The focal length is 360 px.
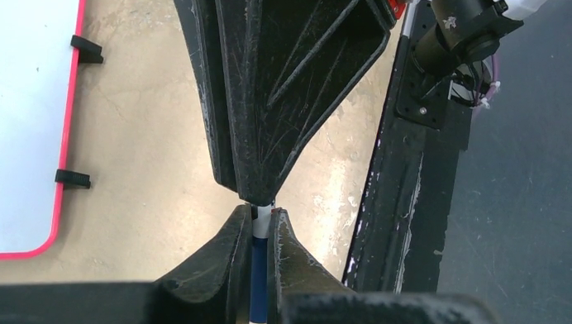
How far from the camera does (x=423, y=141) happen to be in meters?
0.473

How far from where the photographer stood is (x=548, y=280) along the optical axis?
46.0cm

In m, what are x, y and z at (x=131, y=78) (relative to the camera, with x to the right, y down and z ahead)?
(-0.185, -0.101, 0.420)

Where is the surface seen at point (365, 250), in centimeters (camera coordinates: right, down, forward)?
(9.5, 10.5, 42.4)

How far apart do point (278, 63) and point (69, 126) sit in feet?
1.096

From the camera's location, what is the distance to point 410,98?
48.0cm

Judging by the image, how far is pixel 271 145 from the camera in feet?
0.406

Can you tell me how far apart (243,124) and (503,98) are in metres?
0.530

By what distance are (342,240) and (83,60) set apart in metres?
0.367

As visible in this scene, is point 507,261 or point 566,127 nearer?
point 507,261

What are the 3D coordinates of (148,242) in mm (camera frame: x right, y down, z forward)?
(-148, 86, 379)

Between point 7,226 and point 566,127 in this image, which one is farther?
point 566,127

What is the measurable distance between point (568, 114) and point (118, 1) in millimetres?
660

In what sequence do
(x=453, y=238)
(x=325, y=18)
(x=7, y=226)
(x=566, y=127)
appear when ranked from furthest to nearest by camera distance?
1. (x=566, y=127)
2. (x=453, y=238)
3. (x=7, y=226)
4. (x=325, y=18)

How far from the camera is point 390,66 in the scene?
1.644ft

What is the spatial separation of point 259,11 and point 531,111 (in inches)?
22.07

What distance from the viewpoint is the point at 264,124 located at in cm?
12.0

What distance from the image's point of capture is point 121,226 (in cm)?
37.8

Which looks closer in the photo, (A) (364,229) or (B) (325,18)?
(B) (325,18)

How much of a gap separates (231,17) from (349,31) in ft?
0.152

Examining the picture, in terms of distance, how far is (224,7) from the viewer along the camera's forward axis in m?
0.101

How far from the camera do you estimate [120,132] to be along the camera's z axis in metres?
0.402

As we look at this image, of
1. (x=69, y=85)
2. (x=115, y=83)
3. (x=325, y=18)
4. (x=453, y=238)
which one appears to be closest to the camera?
(x=325, y=18)
